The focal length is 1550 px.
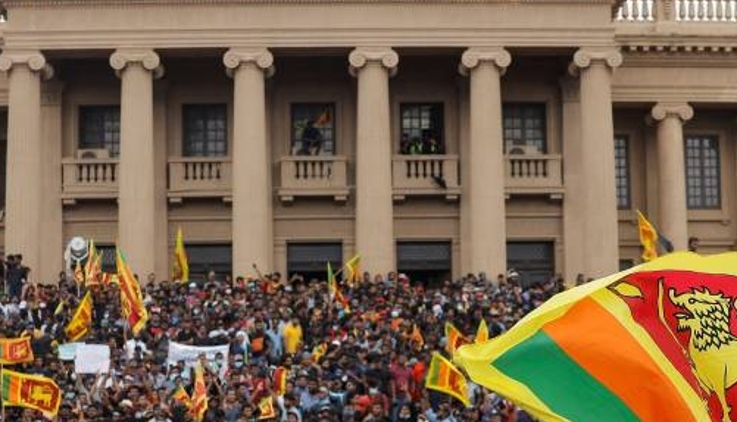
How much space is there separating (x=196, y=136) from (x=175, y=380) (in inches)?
720

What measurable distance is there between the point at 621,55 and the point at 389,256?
9.60m

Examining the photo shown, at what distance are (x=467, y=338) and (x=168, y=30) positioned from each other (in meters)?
15.1

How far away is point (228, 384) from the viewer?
27990mm

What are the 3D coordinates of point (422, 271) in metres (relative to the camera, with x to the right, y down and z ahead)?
(1.59, 1.77, 45.66)

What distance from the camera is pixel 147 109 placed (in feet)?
139

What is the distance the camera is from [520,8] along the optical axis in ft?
141

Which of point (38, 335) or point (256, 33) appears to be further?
point (256, 33)

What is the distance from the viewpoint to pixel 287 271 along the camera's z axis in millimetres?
44963

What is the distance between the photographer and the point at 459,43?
4279 cm

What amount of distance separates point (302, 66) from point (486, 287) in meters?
11.8

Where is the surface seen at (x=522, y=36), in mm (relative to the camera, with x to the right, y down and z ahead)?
(4258, -4832, 43006)

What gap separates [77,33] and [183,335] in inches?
535

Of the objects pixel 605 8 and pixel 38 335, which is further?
pixel 605 8

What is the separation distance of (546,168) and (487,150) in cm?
363

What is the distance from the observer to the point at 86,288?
1344 inches

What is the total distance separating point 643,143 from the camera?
48.8 meters

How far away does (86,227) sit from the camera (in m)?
44.5

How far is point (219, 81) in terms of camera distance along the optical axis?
45.7 meters

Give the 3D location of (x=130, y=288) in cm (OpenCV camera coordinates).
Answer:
(-493, 161, 3202)

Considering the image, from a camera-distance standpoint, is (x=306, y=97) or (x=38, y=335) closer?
(x=38, y=335)
